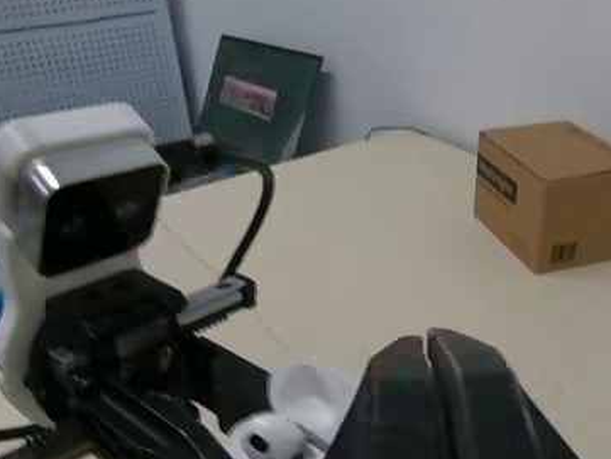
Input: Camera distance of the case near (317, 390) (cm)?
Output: I'd estimate 21.3 centimeters.
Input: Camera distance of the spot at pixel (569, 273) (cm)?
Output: I'd estimate 57.9 centimeters.
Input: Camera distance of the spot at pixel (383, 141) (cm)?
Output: I'd estimate 89.4 centimeters.
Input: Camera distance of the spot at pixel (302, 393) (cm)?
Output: I'd estimate 21.4 centimeters.
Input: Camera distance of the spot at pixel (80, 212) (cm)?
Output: I'd estimate 20.8 centimeters.
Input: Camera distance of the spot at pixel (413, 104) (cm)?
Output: I'd estimate 91.2 centimeters.
